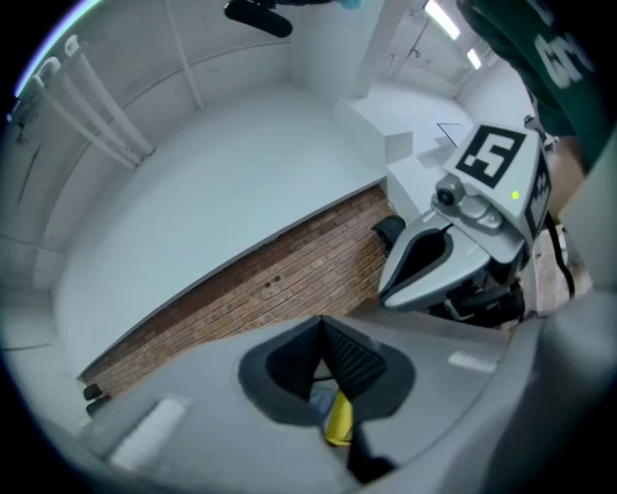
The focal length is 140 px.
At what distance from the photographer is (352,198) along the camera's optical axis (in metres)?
1.073

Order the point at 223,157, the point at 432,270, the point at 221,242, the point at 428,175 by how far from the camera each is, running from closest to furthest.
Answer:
the point at 432,270 < the point at 221,242 < the point at 223,157 < the point at 428,175

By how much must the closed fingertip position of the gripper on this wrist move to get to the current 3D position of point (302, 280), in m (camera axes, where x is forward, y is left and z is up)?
(0.801, 0.085, -0.167)

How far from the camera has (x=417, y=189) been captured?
957 millimetres

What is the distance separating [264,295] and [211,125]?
148.9cm

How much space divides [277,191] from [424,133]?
6.308ft

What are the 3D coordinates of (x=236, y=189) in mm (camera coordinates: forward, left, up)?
(823, 490, 356)

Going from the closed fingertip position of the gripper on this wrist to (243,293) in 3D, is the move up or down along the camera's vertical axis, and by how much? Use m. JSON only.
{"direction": "down", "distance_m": 0.250}

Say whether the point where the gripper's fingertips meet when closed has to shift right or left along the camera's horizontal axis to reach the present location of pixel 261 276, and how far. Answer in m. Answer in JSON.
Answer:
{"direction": "left", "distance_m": 0.340}

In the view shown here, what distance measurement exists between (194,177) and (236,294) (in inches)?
34.32

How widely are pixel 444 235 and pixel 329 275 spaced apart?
2.810ft

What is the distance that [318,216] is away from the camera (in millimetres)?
1006

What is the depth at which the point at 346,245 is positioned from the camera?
0.996 m

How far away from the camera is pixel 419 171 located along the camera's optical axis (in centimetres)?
100.6

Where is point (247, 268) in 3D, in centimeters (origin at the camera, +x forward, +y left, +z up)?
(87.4, 42.8, -14.6)

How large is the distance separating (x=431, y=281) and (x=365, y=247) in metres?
0.954

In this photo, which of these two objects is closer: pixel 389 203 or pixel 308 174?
pixel 308 174

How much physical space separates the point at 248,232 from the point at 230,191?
306mm

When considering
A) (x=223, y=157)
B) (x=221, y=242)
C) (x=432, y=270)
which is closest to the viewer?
(x=432, y=270)

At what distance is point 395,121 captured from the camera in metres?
0.891

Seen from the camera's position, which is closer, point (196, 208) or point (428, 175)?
point (196, 208)

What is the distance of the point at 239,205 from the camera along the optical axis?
2.649ft

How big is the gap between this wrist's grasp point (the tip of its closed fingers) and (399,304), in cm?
7.0

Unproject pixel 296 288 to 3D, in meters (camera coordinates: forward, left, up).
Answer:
(0.896, 0.113, -0.267)

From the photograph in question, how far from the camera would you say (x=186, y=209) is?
2.466ft

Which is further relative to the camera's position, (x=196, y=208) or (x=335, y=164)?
(x=335, y=164)

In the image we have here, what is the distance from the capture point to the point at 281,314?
2.795ft
